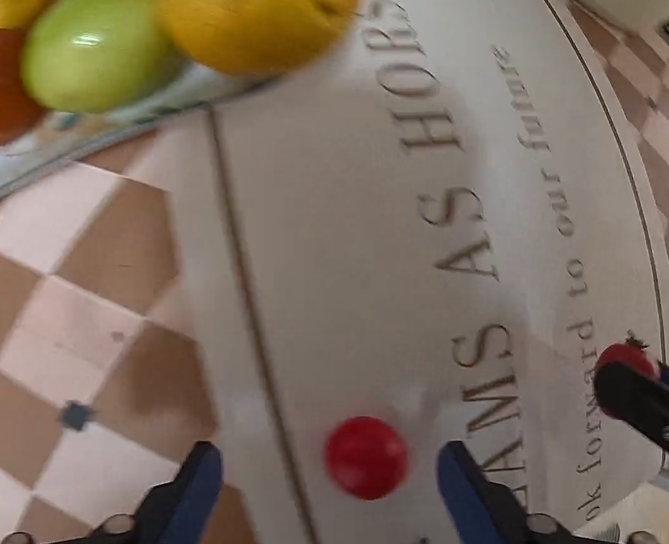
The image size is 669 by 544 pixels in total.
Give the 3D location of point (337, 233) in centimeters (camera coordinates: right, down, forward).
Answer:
(0.1, -1.5, 14.8)

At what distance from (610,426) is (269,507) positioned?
0.594 feet

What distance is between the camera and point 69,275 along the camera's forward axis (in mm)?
131

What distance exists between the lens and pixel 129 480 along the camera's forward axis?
0.404 ft

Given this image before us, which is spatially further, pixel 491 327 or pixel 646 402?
pixel 491 327

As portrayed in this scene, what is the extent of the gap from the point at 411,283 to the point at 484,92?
0.355ft

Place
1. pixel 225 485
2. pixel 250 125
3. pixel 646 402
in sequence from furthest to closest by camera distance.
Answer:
1. pixel 250 125
2. pixel 225 485
3. pixel 646 402

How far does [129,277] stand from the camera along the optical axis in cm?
13.5

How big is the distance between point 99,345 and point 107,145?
0.278 feet

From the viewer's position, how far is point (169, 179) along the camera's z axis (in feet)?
0.466

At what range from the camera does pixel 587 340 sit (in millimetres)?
161

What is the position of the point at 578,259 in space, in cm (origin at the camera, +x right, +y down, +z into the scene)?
(12.1, -1.2, 16.5)

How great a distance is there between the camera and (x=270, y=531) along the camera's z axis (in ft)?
0.422

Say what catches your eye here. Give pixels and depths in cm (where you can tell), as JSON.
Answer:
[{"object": "small red tomato", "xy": [364, 456], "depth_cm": 11.7}, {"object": "glass plate", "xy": [12, 176]}]

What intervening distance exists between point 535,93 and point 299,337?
0.589 feet

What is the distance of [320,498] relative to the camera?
0.438 feet

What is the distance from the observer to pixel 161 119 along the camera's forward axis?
11.6 cm

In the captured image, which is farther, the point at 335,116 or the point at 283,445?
the point at 335,116
